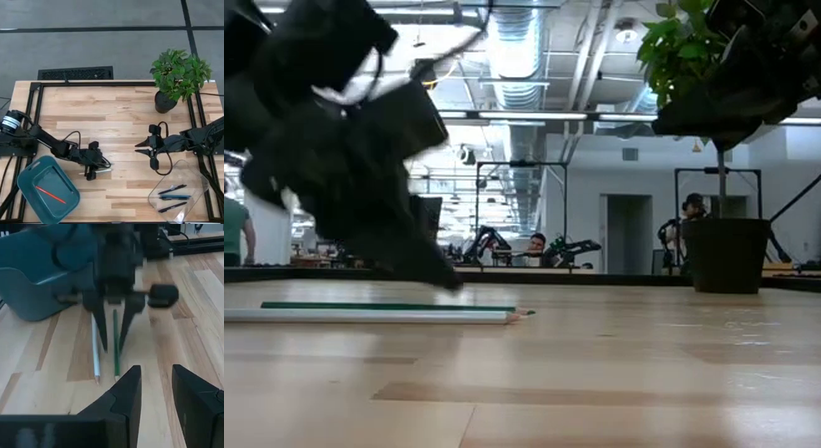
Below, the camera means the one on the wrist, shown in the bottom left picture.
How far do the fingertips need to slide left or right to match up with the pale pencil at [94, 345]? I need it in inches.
It comes to 3.2in left.
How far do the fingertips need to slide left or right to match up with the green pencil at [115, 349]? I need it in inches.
It comes to 1.9in left.
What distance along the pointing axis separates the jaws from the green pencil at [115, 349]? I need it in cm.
Estimated 20.4cm.
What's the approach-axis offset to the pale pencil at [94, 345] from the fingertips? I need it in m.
Approx. 0.213m.
